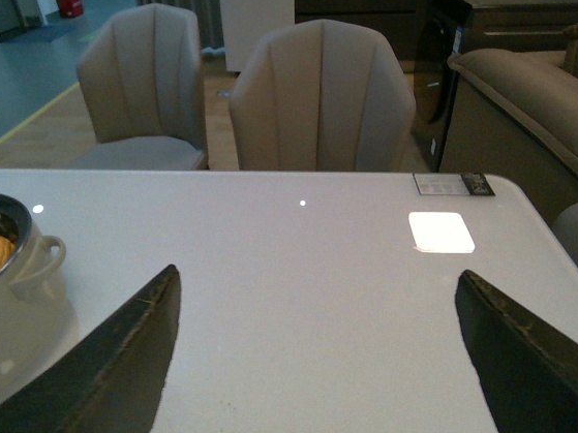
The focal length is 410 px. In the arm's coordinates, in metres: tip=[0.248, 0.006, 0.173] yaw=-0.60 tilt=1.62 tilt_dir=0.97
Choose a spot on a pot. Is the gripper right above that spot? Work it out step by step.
Pot: at (4, 309)
Spot straight below the gripper: below the image
Gap right in the image ≈ -0.286 m
Gap up in the image ≈ 0.219 m
Image right, in the arm's axes = (cos(yaw), sin(yaw)) = (cos(-0.60), sin(-0.60)) = (0.825, -0.565)
Image up, in the arm's axes = (-sin(yaw), cos(yaw)) = (0.565, 0.825)
Move = gap right × image right + gap up × image up = -0.286 × (0.825, -0.565) + 0.219 × (0.565, 0.825) = (-0.112, 0.342) m
New position = tip + move = (0.248, 0.006) + (-0.112, 0.342) = (0.136, 0.348) m
Length of the move = √((-0.112)² + 0.342²) = 0.360 m
Lined up (within 0.02 m)? 0.360 ≥ 0.02, so no
